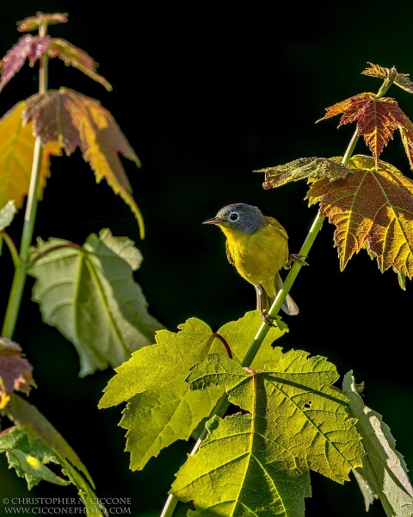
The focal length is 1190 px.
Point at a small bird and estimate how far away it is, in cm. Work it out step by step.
Location: (257, 252)
Edge pixels: (234, 203), (289, 314)
Size in the image = √((289 − 234)² + (314 − 203)²) = 124 px
Real size ≈ 8.4 cm
Distance = focal length × real size / size in the image = 1190 × 8.4 / 124 = 80.6 cm
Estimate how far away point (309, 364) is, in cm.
53.9
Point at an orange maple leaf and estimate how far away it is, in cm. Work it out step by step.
Location: (85, 136)
Edge pixels: (33, 95), (144, 227)
Size in the image = √((144 − 33)² + (227 − 95)²) = 172 px
Real size ≈ 9.1 cm
Distance = focal length × real size / size in the image = 1190 × 9.1 / 172 = 63.0 cm
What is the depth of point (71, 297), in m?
0.714
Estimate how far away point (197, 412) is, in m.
0.574
